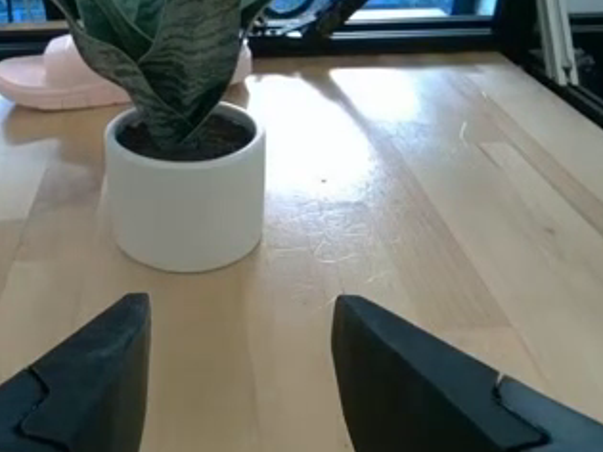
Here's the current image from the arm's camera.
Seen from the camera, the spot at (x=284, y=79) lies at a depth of 656 mm.
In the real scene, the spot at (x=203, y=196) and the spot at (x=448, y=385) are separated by 284 mm, point to point.
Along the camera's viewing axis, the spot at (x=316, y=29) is 703 mm out.
